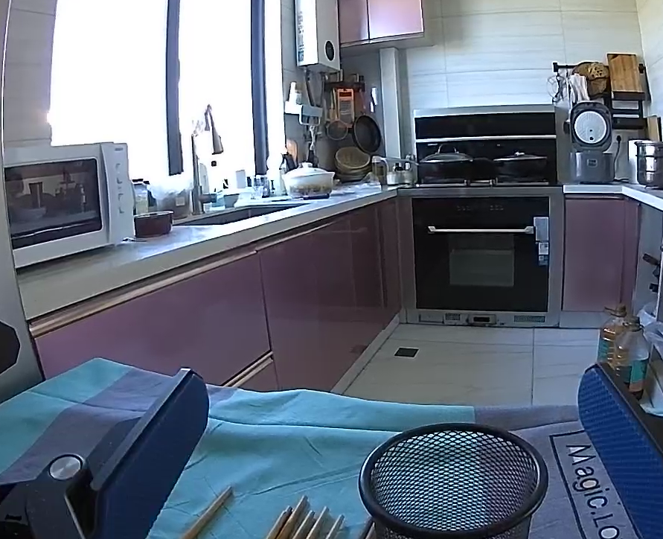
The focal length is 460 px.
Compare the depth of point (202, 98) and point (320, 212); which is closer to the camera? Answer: point (320, 212)
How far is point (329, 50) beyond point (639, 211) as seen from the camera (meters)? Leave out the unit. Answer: 0.82
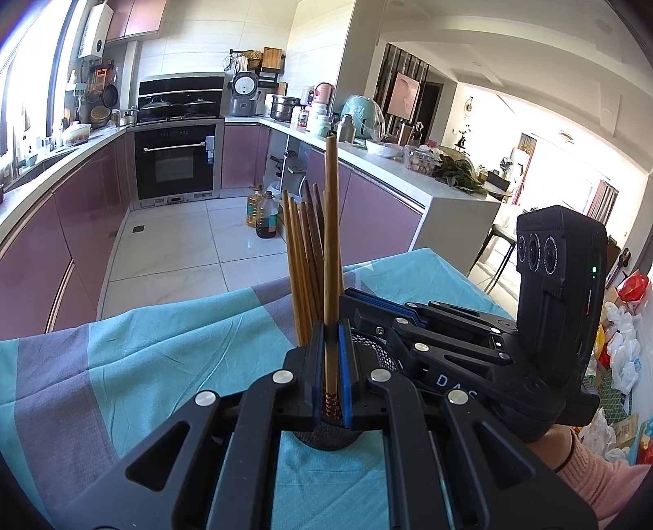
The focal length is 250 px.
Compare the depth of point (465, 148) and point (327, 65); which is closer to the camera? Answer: point (327, 65)
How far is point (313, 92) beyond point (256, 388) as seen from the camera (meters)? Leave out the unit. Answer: 1.49
